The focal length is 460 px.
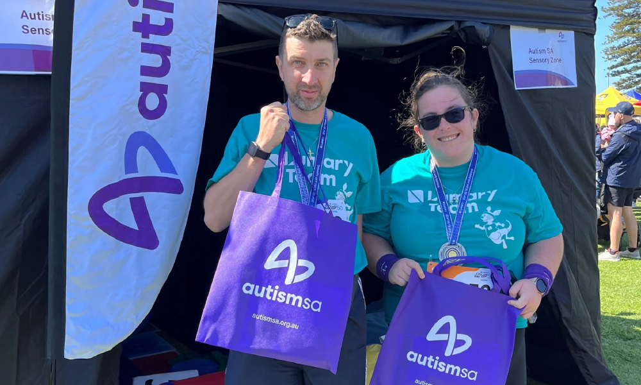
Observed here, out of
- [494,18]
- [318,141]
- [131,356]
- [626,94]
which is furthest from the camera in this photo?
[626,94]

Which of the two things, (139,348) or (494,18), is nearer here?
(494,18)

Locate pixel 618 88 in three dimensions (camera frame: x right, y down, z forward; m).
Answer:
(28.46, -9.96, 44.34)

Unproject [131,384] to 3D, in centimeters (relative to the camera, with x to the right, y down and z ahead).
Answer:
(-119, 120, 290)

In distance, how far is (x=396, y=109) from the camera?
3.75 m

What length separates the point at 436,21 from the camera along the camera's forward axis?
242 cm

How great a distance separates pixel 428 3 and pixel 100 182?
1.72 metres

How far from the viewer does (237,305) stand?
1.41 metres

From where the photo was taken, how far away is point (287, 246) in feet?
4.66

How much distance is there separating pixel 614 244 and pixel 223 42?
584 centimetres

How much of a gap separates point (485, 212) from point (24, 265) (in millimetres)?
1797

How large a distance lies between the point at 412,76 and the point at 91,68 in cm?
249

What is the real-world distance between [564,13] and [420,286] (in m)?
1.94

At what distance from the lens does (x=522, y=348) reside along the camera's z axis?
1844 mm

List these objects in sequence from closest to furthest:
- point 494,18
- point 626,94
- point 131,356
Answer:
point 494,18 < point 131,356 < point 626,94

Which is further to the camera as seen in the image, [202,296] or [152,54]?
[202,296]

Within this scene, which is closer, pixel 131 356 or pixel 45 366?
pixel 45 366

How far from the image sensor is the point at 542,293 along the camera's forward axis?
1.74 m

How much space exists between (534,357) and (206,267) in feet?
8.15

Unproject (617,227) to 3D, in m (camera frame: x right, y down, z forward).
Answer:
(3.98, 0.47, 6.21)

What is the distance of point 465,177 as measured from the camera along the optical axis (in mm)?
1868

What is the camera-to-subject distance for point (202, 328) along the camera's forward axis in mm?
1414

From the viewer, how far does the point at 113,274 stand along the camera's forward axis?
1702mm
